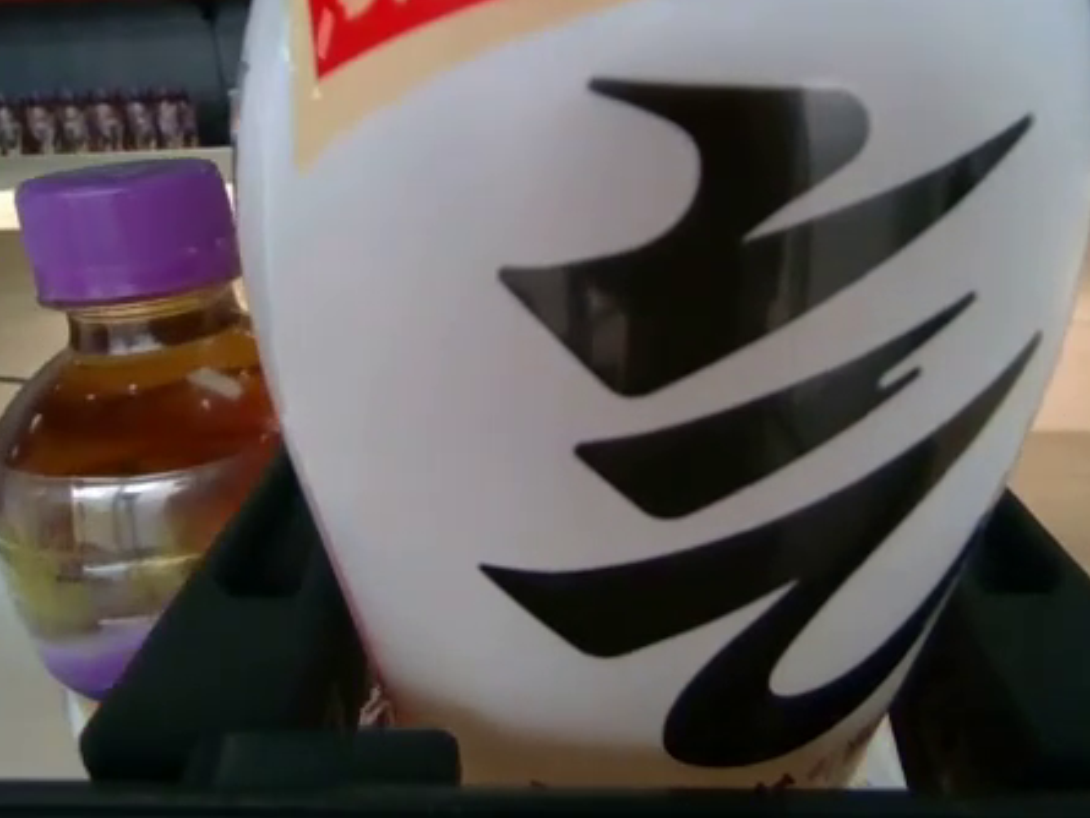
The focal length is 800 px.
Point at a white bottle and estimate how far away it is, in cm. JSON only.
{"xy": [665, 184], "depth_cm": 4.9}
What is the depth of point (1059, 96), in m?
0.05
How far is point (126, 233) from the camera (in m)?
0.12
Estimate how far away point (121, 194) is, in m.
0.12
